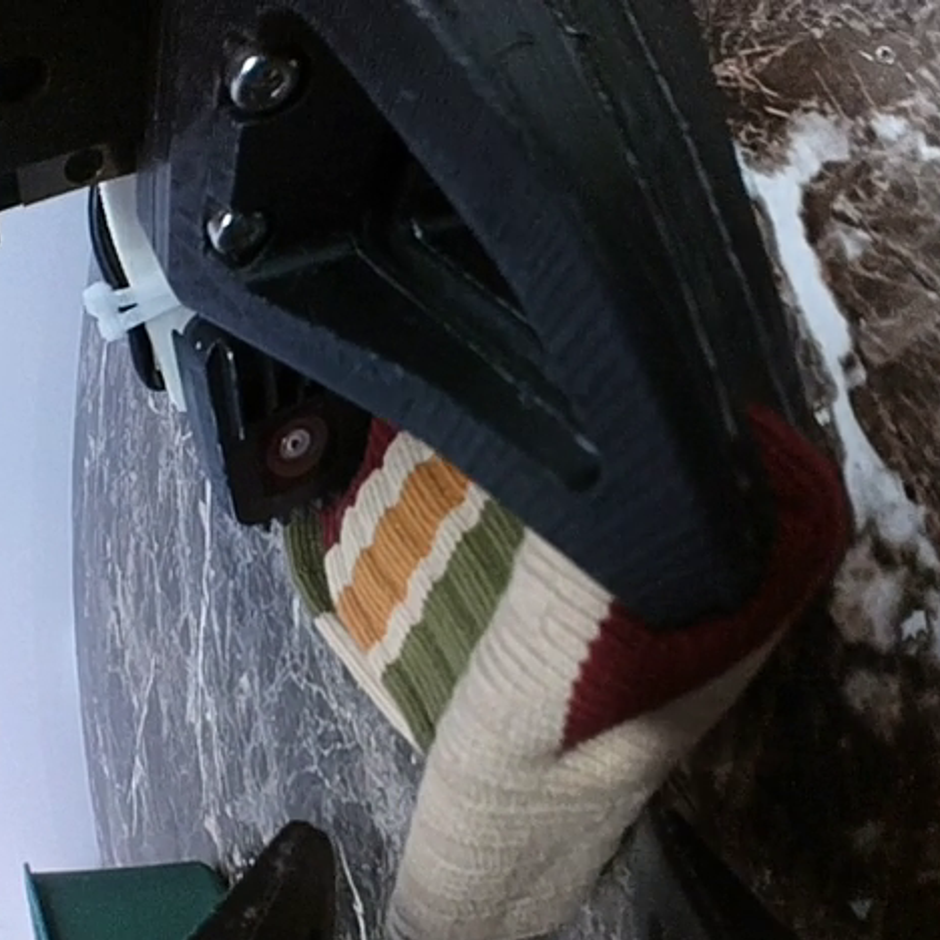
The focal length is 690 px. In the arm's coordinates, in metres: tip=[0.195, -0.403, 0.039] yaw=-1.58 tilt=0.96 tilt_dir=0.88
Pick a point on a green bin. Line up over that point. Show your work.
Green bin: pixel (125, 914)
Going straight down, the gripper lands at: (483, 849)
Offset right in the image: about -0.185 m
Offset up in the image: about -0.095 m
Image right, in the arm's axes = (cos(yaw), sin(yaw)) = (cos(-1.58), sin(-1.58)) = (-0.009, -1.000)
Image up, in the arm's axes = (-sin(yaw), cos(yaw)) = (1.000, -0.009)
Move = offset right * image right + offset up * image up = -0.185 * (-0.009, -1.000) + (-0.095) * (1.000, -0.009) = (-0.093, 0.186) m
Target = tip + move = (0.195, -0.403) + (-0.093, 0.186) = (0.102, -0.217) m
Length of the move = sqrt((-0.093)^2 + 0.186^2) = 0.208 m
Already lined up (within 0.02 m)? 0.208 >= 0.02, so no
